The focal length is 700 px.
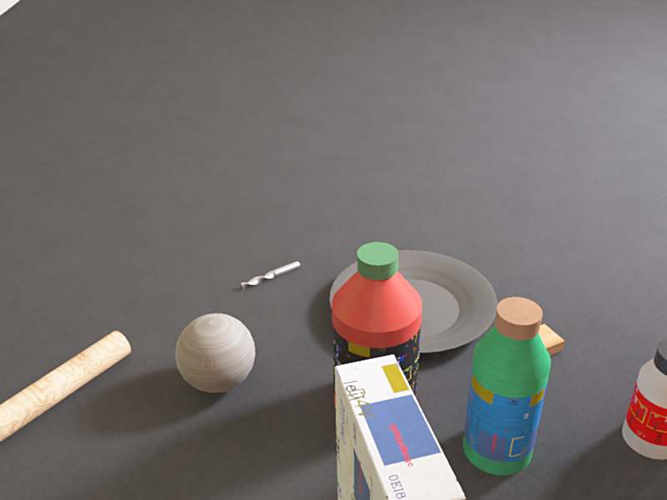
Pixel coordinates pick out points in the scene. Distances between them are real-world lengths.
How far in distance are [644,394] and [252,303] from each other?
36.7 centimetres

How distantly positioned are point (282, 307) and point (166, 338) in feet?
0.38

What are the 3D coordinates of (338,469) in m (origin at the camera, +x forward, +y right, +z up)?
(0.444, 0.003, -0.139)

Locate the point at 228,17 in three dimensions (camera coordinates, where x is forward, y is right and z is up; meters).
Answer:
(1.565, -0.233, 0.518)

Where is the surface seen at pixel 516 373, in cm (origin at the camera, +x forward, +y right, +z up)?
(47.4, 12.4, -8.4)

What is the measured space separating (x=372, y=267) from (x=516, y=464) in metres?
0.18

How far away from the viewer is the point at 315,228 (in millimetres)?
823

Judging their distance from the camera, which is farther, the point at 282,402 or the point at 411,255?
the point at 411,255

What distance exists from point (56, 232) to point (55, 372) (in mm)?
281

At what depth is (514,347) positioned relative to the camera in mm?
472

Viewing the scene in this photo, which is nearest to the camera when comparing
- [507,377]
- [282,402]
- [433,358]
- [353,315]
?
[507,377]

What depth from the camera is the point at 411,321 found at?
51.5 cm

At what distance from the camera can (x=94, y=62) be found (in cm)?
133.3

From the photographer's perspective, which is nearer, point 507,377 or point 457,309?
point 507,377

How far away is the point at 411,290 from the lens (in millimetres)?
528

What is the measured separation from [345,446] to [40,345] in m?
0.38

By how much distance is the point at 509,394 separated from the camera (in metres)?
0.48

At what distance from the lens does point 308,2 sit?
1664 mm

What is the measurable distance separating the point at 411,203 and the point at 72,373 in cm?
44.8

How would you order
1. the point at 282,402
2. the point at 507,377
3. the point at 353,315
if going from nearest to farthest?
the point at 507,377 → the point at 353,315 → the point at 282,402

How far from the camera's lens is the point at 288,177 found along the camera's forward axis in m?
0.93

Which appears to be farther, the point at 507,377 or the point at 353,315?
the point at 353,315

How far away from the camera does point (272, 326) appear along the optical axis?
0.68 metres
